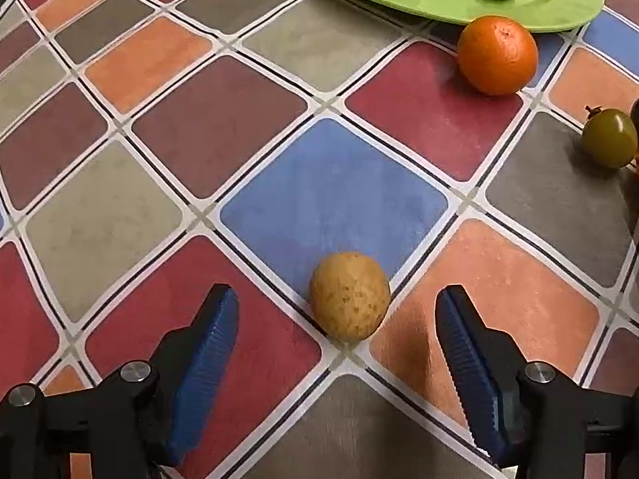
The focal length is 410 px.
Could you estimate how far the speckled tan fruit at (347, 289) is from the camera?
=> 4.8 in.
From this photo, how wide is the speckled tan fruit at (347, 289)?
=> 1.0 in.
